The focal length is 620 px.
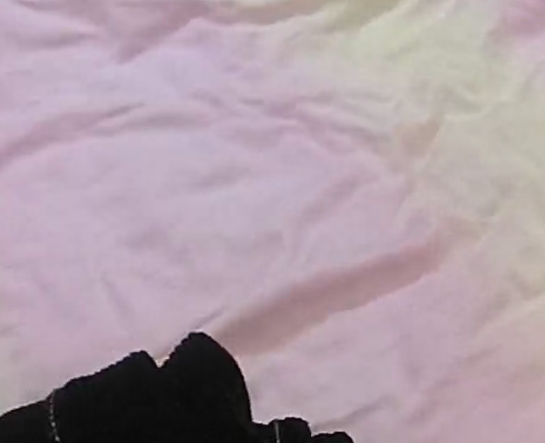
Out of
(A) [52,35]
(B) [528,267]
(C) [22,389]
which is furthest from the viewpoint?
(A) [52,35]

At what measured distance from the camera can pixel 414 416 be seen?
26.6cm

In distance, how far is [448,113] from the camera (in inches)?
16.22

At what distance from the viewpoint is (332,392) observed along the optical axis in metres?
0.27

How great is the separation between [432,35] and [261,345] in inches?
12.68

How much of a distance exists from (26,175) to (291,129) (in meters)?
0.16

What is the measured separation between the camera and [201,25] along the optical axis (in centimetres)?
46.2

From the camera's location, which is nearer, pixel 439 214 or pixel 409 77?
pixel 439 214

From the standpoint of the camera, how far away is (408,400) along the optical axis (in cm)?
27.0

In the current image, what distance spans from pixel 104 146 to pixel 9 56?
0.414ft

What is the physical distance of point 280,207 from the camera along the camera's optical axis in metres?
0.34

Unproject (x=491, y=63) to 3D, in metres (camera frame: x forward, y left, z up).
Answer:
(0.465, -0.173, 0.127)

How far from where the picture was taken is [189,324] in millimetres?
288

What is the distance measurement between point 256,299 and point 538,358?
14.5 cm

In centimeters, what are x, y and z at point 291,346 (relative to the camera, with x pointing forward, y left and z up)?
(28.5, -0.9, -5.7)

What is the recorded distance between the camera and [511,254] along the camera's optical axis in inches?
13.05

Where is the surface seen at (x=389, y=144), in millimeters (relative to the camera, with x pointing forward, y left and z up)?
(384, -72, 48)

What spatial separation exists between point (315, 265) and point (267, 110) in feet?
0.42

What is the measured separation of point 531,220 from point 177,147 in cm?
21.4

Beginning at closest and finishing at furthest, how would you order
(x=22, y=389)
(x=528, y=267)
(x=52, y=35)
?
(x=22, y=389)
(x=528, y=267)
(x=52, y=35)

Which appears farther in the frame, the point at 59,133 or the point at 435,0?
the point at 435,0

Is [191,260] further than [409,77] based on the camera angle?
No

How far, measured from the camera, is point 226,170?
361 millimetres
